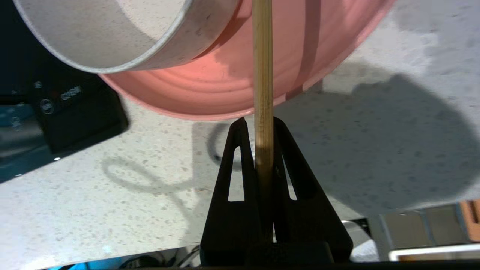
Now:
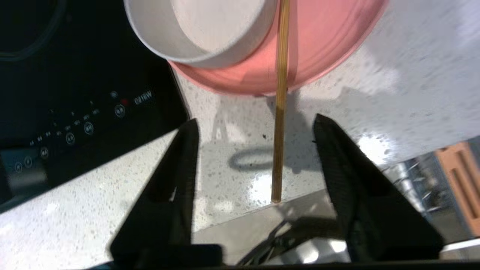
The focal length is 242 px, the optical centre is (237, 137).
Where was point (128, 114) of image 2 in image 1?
[56, 112]
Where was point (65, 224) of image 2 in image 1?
[13, 224]
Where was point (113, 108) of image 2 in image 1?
[38, 102]
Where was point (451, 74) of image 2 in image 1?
out of view
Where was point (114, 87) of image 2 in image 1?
[38, 77]
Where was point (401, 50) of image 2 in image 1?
[412, 50]
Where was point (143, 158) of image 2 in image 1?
[80, 164]
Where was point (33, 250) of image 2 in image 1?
out of view
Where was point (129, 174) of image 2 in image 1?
[68, 181]
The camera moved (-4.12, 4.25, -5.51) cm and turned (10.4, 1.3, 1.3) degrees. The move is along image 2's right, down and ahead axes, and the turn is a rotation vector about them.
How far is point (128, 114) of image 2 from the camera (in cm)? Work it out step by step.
In image 1: (56, 112)
Lens distortion: small
With the camera's turn undone = (56, 112) rotated by (-10.4, -1.3, -1.3) degrees = (47, 160)
Parallax in x = 47 - 128 = -81 px
Pixels from centre = 47 - 237 = -190 px
Depth = (focal length × move right - pixels from centre × move ahead) / parallax = (242 × (-4.12) - (-190) × (-5.51)) / (-81) = (-997.04 - 1046.9) / (-81) = -2043.94 / (-81) = 25.2 cm
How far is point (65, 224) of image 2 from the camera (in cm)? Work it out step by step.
In image 1: (13, 224)
Lens distortion: small
With the camera's turn undone = (13, 224) rotated by (-10.4, -1.3, -1.3) degrees = (-16, 286)
Parallax in x = -16 - 65 = -81 px
Pixels from centre = -16 - 237 = -253 px
Depth = (focal length × move right - pixels from centre × move ahead) / parallax = (242 × (-4.12) - (-253) × (-5.51)) / (-81) = (-997.04 - 1394.03) / (-81) = -2391.07 / (-81) = 29.5 cm
